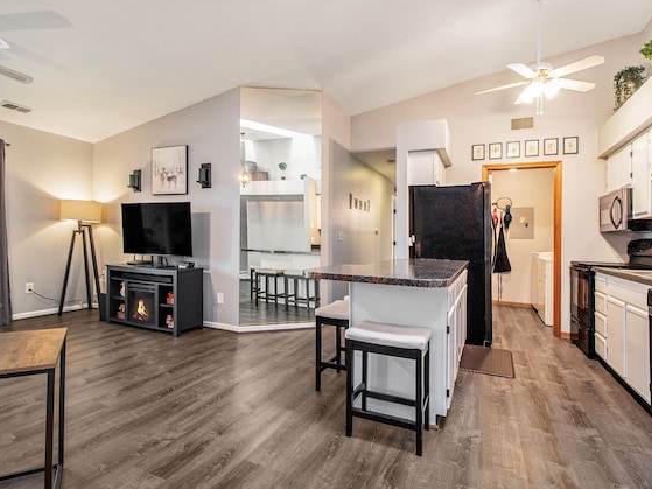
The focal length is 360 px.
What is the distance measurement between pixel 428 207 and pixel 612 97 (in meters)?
2.65

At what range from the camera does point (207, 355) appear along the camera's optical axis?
137 inches

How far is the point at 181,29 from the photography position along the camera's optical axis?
305 centimetres

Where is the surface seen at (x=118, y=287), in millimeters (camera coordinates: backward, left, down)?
(-4782, 2736, 569)

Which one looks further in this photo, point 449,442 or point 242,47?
point 242,47

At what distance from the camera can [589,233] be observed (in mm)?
4354

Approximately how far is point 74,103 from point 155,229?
170 cm

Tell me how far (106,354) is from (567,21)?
5.75m

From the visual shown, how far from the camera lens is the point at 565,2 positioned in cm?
349

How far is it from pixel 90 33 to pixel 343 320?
308 cm

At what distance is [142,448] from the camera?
195 centimetres

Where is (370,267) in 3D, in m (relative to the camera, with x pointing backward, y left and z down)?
(-2.50, -0.31, 0.16)

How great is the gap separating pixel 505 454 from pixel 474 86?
4469 millimetres

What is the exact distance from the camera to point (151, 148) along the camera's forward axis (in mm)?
4965

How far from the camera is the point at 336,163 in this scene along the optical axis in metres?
5.05

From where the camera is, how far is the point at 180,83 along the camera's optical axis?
13.1ft

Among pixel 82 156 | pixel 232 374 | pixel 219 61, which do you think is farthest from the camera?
pixel 82 156

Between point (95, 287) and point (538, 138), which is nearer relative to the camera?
point (538, 138)

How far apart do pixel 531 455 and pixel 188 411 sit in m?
2.03

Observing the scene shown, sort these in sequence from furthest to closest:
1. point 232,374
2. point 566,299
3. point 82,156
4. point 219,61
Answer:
point 82,156
point 566,299
point 219,61
point 232,374

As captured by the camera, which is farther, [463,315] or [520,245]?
[520,245]

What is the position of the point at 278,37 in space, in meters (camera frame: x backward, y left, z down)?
(-3.35, 0.44, -1.91)

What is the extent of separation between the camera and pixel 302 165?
4535 mm
